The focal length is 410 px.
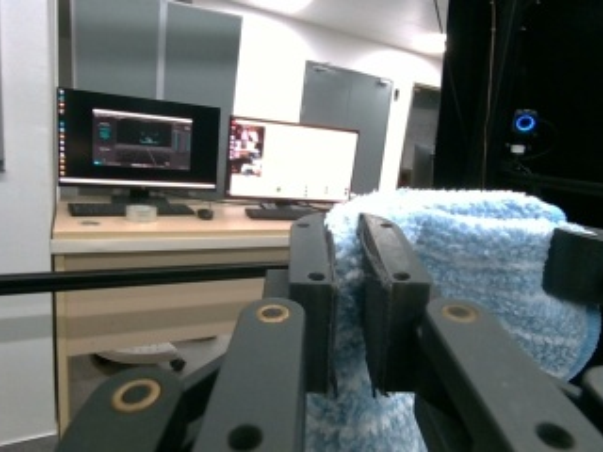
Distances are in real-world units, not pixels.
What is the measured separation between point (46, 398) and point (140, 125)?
1.012m

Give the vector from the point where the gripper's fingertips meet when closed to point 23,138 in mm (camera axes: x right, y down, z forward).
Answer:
(-752, -242, 968)

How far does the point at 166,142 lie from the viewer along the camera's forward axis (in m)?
1.669

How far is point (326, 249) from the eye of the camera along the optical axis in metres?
0.095

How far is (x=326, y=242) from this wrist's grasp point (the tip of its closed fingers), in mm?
14

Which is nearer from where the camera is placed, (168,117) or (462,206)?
(462,206)

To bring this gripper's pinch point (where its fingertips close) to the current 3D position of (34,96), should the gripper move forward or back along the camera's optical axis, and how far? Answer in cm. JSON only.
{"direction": "forward", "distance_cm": 96.1}

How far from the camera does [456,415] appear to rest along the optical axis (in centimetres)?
6.6

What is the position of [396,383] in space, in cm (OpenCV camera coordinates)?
(1.9, 3.1, 8.0)

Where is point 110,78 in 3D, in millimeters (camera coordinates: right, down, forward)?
(-777, -601, 1649)

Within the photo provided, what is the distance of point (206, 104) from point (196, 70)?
0.149m

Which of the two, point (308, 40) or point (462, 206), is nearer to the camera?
point (462, 206)

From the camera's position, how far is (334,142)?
1.919 meters

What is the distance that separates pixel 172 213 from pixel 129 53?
700mm

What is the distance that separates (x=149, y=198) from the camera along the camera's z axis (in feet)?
5.579

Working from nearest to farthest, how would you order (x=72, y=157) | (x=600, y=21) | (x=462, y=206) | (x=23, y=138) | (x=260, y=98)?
(x=462, y=206)
(x=23, y=138)
(x=600, y=21)
(x=72, y=157)
(x=260, y=98)

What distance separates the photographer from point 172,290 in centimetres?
142.5

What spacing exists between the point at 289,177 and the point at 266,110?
7.101ft

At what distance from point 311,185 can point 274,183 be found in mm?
188

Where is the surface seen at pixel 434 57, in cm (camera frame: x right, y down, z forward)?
(155.9, -198.4, 479.3)

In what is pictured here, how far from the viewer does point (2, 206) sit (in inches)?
42.90

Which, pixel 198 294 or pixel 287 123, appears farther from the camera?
pixel 287 123

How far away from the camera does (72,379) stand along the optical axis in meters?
1.678

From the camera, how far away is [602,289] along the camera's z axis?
0.145 m

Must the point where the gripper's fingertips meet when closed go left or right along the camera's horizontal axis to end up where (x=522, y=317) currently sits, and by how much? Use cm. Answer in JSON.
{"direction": "right", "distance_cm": 6.6}

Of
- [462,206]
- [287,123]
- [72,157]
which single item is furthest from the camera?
[287,123]

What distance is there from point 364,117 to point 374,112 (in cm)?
15.0
